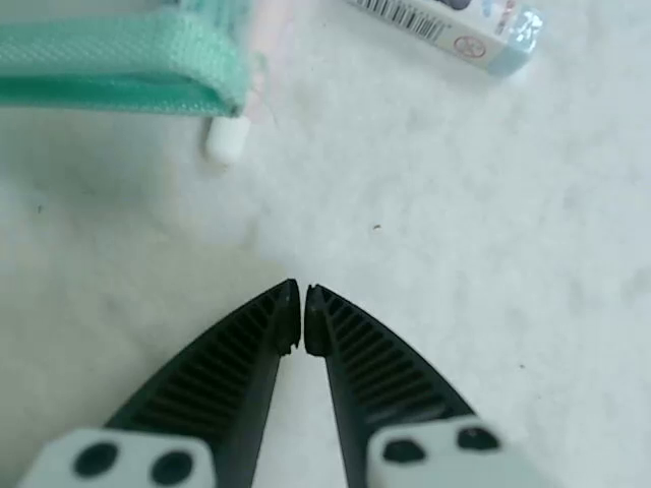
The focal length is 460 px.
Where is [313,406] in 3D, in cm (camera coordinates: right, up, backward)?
(-0.8, -5.9, -16.7)

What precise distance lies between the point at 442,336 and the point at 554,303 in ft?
0.161

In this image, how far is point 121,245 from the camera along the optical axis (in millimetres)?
161

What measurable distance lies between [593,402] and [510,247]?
69mm

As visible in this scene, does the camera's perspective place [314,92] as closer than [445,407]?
No

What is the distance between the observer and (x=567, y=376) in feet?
0.596

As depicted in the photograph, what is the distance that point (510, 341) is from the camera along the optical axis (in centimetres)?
18.0

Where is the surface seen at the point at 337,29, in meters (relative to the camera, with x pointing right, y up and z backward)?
(0.001, 0.086, -0.184)

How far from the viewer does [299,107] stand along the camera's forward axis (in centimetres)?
17.8

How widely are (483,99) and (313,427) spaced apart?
14.5 cm

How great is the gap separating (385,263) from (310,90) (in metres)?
0.074

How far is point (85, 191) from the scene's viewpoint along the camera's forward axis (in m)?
0.163

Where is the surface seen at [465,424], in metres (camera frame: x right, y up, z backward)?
(0.023, -0.032, -0.081)

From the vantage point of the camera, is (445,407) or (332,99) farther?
(332,99)

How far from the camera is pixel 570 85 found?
0.195 m

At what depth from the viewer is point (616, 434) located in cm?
18.2

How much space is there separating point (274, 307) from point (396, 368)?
0.141ft

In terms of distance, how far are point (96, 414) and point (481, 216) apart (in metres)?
0.157

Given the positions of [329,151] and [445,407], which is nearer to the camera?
[445,407]

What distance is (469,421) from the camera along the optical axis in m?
0.082

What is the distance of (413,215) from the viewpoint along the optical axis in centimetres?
18.0
